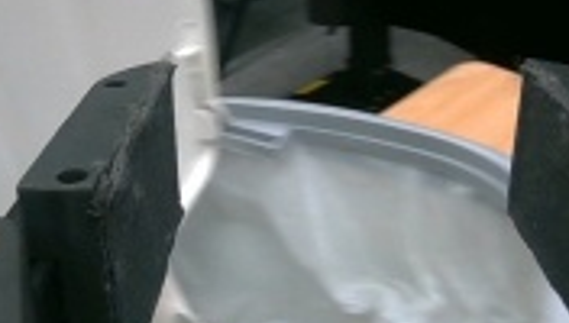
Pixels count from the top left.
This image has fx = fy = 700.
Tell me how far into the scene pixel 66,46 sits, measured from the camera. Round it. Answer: 8 inches.
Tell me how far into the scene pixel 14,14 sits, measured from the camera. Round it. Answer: 7 inches.
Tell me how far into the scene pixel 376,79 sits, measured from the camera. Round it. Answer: 73 inches.
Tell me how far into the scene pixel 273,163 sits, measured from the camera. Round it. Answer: 10 inches.
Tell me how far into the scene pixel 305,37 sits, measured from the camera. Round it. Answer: 85 inches.
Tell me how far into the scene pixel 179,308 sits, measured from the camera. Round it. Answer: 10 inches.
